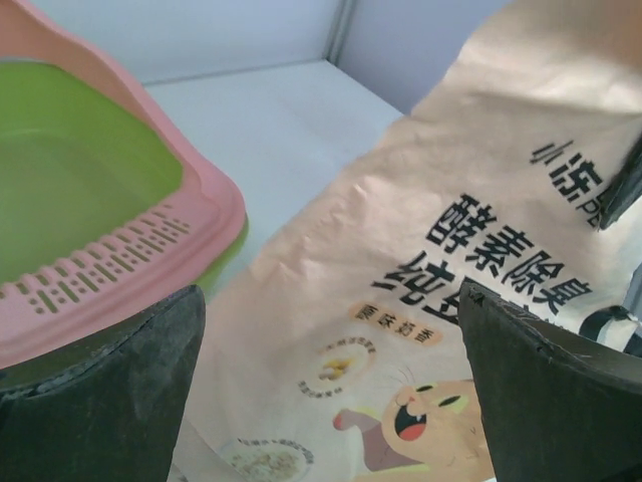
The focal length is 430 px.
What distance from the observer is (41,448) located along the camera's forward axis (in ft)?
0.224

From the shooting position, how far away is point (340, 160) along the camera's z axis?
665 mm

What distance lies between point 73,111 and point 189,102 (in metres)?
0.193

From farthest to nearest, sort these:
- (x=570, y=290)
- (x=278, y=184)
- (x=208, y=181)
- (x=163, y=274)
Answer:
1. (x=278, y=184)
2. (x=208, y=181)
3. (x=163, y=274)
4. (x=570, y=290)

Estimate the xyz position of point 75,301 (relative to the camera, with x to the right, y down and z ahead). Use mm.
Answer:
(-158, 39, 281)

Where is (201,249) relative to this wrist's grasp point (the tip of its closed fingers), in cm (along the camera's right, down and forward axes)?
(-9.8, -1.2, 19.4)

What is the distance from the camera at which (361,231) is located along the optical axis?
0.462ft

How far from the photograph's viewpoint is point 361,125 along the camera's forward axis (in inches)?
30.09

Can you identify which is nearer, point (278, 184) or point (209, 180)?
point (209, 180)

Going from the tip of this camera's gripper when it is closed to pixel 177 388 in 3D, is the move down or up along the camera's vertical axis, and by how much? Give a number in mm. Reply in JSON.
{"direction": "down", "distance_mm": 23}

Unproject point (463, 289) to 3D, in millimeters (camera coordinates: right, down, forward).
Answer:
(49, 17, 146)

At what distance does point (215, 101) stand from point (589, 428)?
698 mm

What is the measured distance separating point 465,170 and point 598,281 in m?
0.087

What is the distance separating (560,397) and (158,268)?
0.287 m

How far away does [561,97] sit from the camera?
0.392 feet

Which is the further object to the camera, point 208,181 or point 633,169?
point 208,181

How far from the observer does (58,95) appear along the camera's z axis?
0.494 m

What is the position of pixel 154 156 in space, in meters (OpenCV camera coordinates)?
(-0.161, -0.082, 0.424)

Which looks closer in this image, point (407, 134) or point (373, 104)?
point (407, 134)

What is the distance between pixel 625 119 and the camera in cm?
12.8

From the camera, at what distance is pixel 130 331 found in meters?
0.102

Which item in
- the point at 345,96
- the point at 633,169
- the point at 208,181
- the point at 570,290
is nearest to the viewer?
the point at 633,169

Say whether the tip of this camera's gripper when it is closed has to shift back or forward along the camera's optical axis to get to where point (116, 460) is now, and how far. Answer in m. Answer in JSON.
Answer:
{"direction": "back", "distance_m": 0.059}

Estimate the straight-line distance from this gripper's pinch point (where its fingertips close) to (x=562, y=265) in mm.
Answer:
94

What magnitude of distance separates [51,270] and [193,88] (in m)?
0.475

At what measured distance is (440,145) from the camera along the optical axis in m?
0.130
